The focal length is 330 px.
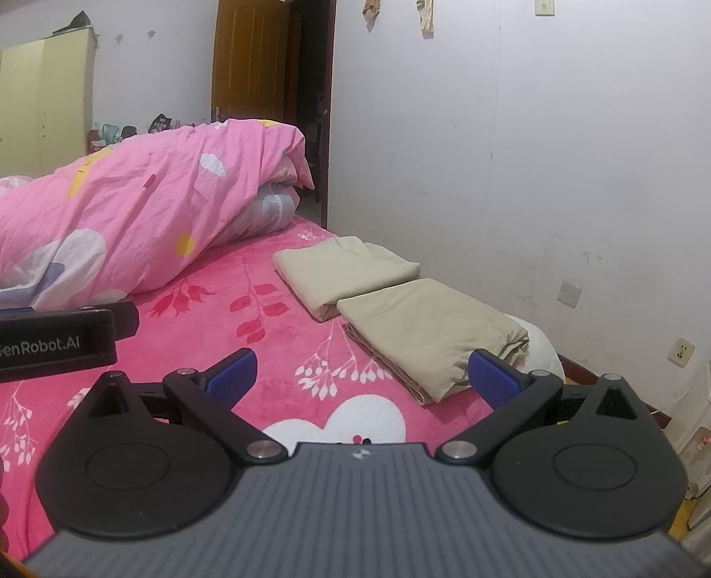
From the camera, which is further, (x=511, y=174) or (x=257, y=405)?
(x=511, y=174)

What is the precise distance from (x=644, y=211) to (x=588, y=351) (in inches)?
22.40

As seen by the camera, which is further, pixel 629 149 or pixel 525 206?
pixel 525 206

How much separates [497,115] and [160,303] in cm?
128.2

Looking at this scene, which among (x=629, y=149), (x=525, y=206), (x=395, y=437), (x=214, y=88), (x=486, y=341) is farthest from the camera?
(x=214, y=88)

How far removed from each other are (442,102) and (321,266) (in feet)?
3.592

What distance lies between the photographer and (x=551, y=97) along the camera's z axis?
92.6cm

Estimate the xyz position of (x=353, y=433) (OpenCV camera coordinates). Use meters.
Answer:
(-0.008, 0.176, 0.347)

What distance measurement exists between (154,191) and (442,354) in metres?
0.654

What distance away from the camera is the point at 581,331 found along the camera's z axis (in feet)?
3.489

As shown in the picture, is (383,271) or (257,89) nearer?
(383,271)

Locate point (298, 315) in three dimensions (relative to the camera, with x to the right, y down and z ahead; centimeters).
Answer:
(-10.9, 6.8, 57.5)

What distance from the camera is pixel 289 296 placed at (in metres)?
0.640

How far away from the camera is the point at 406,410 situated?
0.382 metres

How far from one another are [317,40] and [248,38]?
52.8 centimetres

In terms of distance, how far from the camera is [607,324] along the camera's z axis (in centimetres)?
96.7

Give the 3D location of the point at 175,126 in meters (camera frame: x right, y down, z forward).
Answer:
(-1.394, -1.132, 2.043)

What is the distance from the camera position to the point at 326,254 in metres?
0.703

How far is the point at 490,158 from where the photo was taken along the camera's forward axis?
3.976 ft

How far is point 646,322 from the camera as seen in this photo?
2.750 feet

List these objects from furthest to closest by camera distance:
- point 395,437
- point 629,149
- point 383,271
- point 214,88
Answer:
point 214,88 > point 629,149 > point 383,271 > point 395,437

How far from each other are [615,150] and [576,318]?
2.076ft

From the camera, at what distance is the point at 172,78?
73.80 inches
